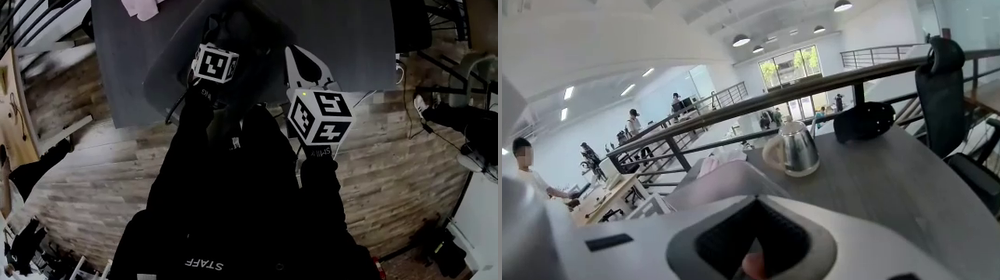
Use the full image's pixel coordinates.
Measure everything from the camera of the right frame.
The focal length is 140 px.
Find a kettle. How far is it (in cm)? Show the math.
Position in the image: (800, 150)
Endpoints: (779, 170), (809, 133)
Apparent size = sqrt((809 - 779)^2 + (170 - 133)^2) = 48 px
True size: about 18.3 cm
Distance = focal length * true size / apparent size = 140 * 18.3 / 48 = 53.4 cm
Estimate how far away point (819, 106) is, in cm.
701.7
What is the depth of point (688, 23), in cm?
365.1
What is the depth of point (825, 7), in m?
4.70
